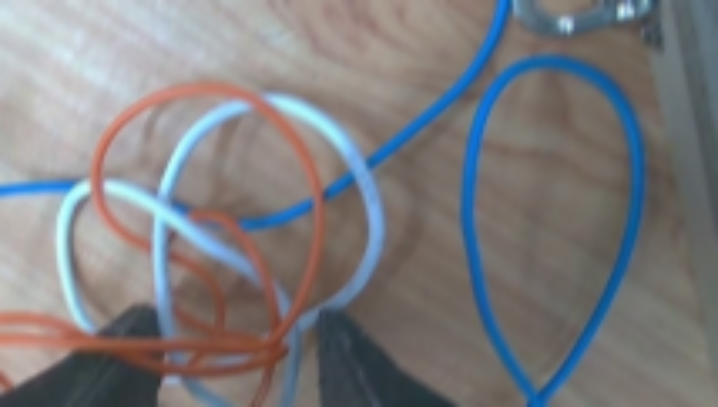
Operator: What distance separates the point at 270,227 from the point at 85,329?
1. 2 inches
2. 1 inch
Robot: 1
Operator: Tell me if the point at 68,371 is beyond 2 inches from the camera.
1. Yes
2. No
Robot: 1
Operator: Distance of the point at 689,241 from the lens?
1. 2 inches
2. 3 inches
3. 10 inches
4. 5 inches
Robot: 4
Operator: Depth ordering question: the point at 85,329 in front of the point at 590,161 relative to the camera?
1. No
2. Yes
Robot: 1
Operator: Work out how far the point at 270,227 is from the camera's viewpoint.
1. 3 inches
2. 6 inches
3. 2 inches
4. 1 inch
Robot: 2
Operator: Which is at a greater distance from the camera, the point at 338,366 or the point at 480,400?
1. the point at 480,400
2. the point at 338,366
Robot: 1
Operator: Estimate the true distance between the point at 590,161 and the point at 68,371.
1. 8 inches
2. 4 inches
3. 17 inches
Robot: 2
